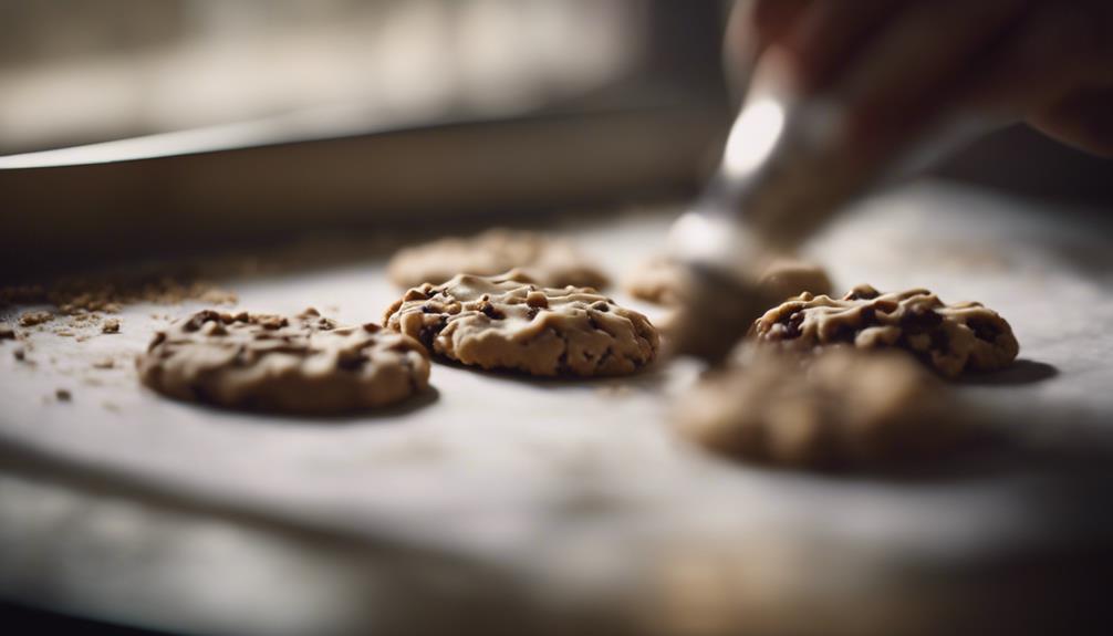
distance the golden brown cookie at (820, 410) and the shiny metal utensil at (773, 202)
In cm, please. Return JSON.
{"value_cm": 5.1}

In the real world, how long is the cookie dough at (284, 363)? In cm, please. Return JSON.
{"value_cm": 7.6}

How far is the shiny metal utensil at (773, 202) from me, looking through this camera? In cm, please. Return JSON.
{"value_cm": 37.4}

